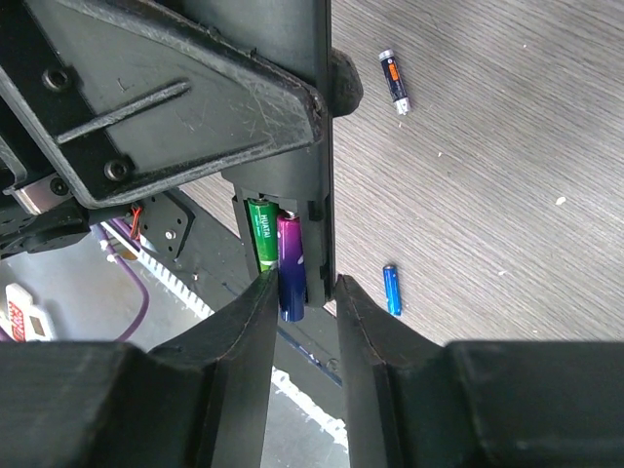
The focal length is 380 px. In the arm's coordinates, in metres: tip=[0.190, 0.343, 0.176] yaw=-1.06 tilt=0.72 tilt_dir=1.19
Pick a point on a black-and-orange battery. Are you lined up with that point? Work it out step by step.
Black-and-orange battery: at (386, 58)
Spot straight below the gripper: (306, 279)
Offset right in the image: about -0.023 m (measured in the arm's xy plane; from this camera angle, the point appears right of the landing spot)
Offset up in the image: about 0.093 m
Image right, in the arm's axes = (cos(yaw), sin(yaw)) = (cos(-1.06), sin(-1.06)) = (0.489, -0.872)
Image up, in the arm's axes = (-sin(yaw), cos(yaw)) = (0.872, 0.489)
Move = offset right * image right + offset up * image up = -0.023 * (0.489, -0.872) + 0.093 * (0.872, 0.489) = (0.070, 0.066) m
New position = tip + move = (0.190, 0.343) + (0.070, 0.066) = (0.260, 0.409) m
Length of the move = sqrt(0.070^2 + 0.066^2) = 0.096 m
Lined up (within 0.02 m)? 0.096 >= 0.02, so no
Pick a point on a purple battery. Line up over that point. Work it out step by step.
Purple battery: at (291, 270)
Spot straight below the gripper: (306, 279)
Offset right in the image: about 0.000 m
Offset up in the image: about 0.008 m
Image right, in the arm's axes = (cos(yaw), sin(yaw)) = (cos(-1.06), sin(-1.06)) = (0.489, -0.872)
Image up, in the arm's axes = (-sin(yaw), cos(yaw)) = (0.872, 0.489)
Move = offset right * image right + offset up * image up = 0.000 * (0.489, -0.872) + 0.008 * (0.872, 0.489) = (0.007, 0.004) m
New position = tip + move = (0.190, 0.343) + (0.007, 0.004) = (0.197, 0.347) m
Length of the move = sqrt(0.007^2 + 0.004^2) = 0.008 m
Lined up already (within 0.02 m)? 0.008 < 0.02, so yes
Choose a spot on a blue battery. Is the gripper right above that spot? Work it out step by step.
Blue battery: at (391, 280)
Spot straight below the gripper: (306, 279)
Offset right in the image: about -0.010 m (measured in the arm's xy plane; from this camera angle, the point appears right of the landing spot)
Offset up in the image: about -0.068 m
Image right, in the arm's axes = (cos(yaw), sin(yaw)) = (cos(-1.06), sin(-1.06)) = (0.489, -0.872)
Image up, in the arm's axes = (-sin(yaw), cos(yaw)) = (0.872, 0.489)
Move = offset right * image right + offset up * image up = -0.010 * (0.489, -0.872) + (-0.068) * (0.872, 0.489) = (-0.064, -0.025) m
New position = tip + move = (0.190, 0.343) + (-0.064, -0.025) = (0.126, 0.318) m
Length of the move = sqrt((-0.064)^2 + (-0.025)^2) = 0.069 m
Lined up (within 0.02 m)? 0.069 >= 0.02, so no
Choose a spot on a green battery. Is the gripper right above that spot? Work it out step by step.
Green battery: at (263, 212)
Spot straight below the gripper: (306, 279)
Offset right in the image: about -0.007 m
Offset up in the image: about 0.030 m
Image right, in the arm's axes = (cos(yaw), sin(yaw)) = (cos(-1.06), sin(-1.06)) = (0.489, -0.872)
Image up, in the arm's axes = (-sin(yaw), cos(yaw)) = (0.872, 0.489)
Move = offset right * image right + offset up * image up = -0.007 * (0.489, -0.872) + 0.030 * (0.872, 0.489) = (0.023, 0.021) m
New position = tip + move = (0.190, 0.343) + (0.023, 0.021) = (0.213, 0.364) m
Length of the move = sqrt(0.023^2 + 0.021^2) = 0.031 m
Lined up (within 0.02 m)? 0.031 >= 0.02, so no
